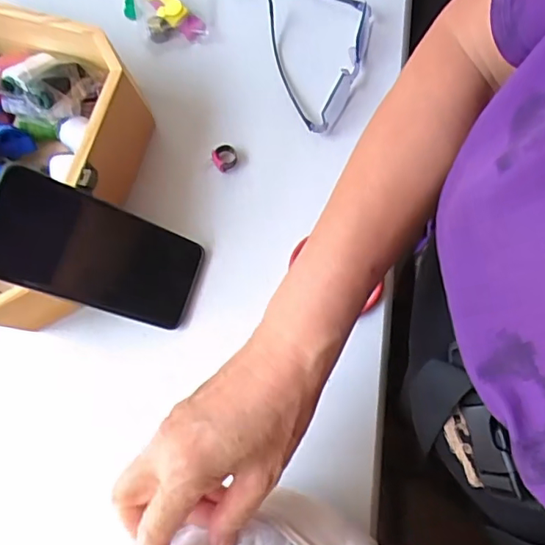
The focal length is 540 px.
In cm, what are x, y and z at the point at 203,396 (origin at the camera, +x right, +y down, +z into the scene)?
(-3.7, 6.8, 31.2)

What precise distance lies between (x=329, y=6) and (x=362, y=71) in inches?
3.25

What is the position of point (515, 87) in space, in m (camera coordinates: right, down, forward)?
(0.115, -0.088, 0.240)

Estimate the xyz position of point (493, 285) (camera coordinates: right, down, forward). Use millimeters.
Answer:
(110, 6, 259)

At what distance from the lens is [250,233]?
1.654ft

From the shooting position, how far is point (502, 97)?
0.250m

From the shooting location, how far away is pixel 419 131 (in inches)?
12.07

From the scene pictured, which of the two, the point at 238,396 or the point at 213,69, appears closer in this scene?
the point at 238,396

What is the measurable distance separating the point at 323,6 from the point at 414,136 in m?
0.294

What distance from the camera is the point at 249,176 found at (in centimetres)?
50.5

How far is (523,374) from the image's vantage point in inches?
10.33

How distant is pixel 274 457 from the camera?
30.3cm

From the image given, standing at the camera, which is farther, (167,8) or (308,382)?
(167,8)

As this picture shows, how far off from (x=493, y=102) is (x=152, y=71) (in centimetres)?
36.9

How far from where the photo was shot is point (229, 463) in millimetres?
293

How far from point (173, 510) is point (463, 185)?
226mm

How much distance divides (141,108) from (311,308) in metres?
0.267

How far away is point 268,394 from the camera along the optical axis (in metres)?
0.301

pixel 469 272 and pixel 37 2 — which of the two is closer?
pixel 469 272

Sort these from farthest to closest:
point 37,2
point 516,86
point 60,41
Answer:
point 37,2
point 60,41
point 516,86

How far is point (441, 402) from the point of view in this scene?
1.075ft

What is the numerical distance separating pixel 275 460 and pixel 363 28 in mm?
391

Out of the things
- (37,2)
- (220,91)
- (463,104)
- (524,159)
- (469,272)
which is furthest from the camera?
(37,2)
